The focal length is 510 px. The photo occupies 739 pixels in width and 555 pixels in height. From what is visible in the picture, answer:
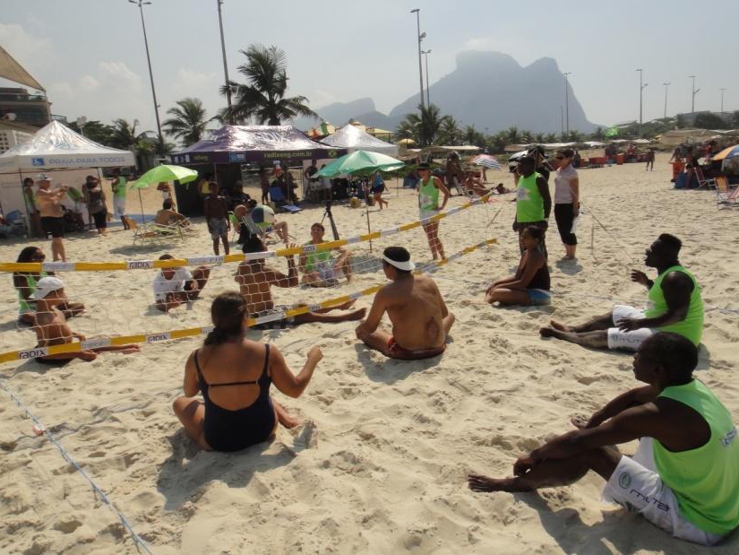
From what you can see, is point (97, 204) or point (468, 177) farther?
point (468, 177)

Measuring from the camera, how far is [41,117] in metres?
45.3

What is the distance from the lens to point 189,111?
38.8m

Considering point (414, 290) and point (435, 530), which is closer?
point (435, 530)

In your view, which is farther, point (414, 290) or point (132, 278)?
point (132, 278)

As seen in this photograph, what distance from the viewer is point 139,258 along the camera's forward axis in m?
9.69

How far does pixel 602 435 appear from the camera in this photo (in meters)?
2.08

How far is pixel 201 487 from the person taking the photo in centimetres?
260

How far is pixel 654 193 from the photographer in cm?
1432

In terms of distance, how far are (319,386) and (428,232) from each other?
445cm

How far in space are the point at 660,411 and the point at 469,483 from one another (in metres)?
0.95

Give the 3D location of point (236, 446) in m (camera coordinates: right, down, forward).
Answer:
(-0.74, 0.94, 2.88)

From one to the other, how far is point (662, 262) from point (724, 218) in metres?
7.42

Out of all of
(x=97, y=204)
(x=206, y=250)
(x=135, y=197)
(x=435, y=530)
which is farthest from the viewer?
(x=135, y=197)

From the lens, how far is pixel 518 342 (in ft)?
13.8

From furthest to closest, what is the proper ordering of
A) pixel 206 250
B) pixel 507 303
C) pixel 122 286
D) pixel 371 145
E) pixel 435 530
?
pixel 371 145 → pixel 206 250 → pixel 122 286 → pixel 507 303 → pixel 435 530

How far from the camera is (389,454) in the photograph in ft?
9.21

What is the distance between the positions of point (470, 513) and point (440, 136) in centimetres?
4474

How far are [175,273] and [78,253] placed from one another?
567 cm

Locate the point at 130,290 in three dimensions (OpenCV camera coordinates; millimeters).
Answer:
(-3110, 162, 6736)

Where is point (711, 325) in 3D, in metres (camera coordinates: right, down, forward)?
(2.90, 0.41, 4.33)

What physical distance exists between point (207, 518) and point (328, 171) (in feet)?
22.7

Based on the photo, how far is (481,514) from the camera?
7.57ft
